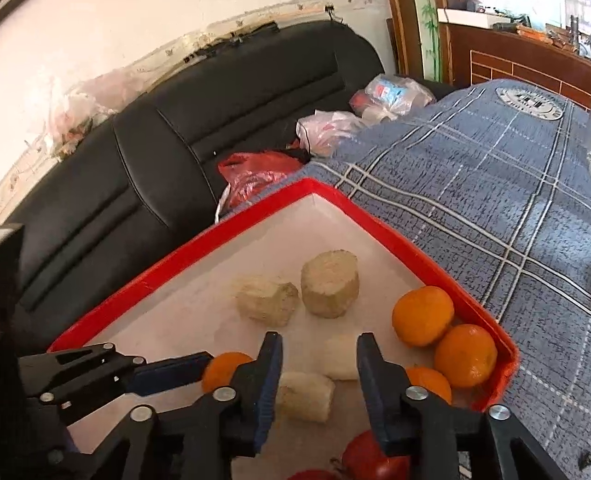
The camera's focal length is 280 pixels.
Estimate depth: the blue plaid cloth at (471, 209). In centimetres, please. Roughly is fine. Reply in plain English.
Estimated at 19 cm.
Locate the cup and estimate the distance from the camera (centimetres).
I can't spot any cup.
